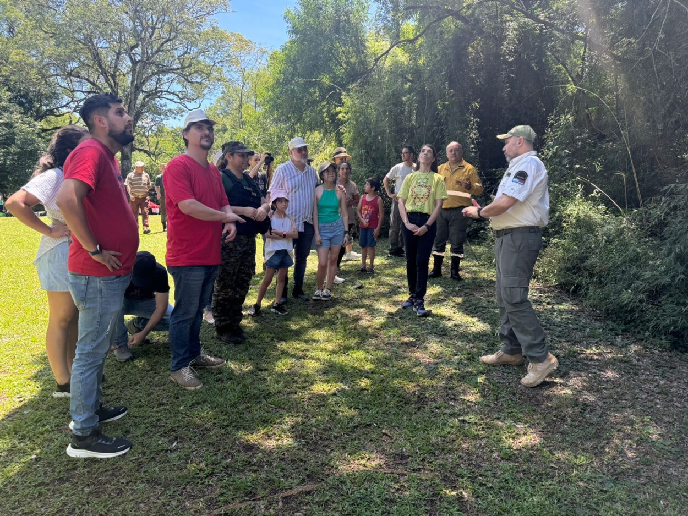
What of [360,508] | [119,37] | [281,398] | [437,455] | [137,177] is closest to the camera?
[360,508]

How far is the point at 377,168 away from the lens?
10789 mm

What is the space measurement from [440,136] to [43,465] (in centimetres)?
944

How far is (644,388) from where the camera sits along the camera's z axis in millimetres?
3391

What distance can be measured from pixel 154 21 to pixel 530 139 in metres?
26.0

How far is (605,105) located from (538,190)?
3604 mm

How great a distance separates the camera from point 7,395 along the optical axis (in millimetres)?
3221

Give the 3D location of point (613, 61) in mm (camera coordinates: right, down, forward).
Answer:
(3610, -2631, 5770)

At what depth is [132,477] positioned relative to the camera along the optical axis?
2.39 metres

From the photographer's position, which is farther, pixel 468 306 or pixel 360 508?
pixel 468 306

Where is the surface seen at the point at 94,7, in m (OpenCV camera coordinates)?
(-12.50, -12.58, 21.66)

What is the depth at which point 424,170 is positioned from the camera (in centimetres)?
505

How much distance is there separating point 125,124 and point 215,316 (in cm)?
218

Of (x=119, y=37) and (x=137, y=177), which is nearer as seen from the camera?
(x=137, y=177)

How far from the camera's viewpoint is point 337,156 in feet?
22.1

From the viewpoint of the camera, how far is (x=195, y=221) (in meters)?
3.23

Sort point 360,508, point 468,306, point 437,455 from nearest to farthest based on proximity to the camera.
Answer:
point 360,508, point 437,455, point 468,306

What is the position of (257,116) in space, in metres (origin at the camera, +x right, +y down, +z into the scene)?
(-6.30, -10.27, 31.38)

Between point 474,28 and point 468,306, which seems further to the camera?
point 474,28

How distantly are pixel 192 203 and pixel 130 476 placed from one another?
1738 millimetres

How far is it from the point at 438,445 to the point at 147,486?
1692mm

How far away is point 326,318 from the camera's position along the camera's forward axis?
5109 mm

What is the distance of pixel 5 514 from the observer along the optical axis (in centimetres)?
213
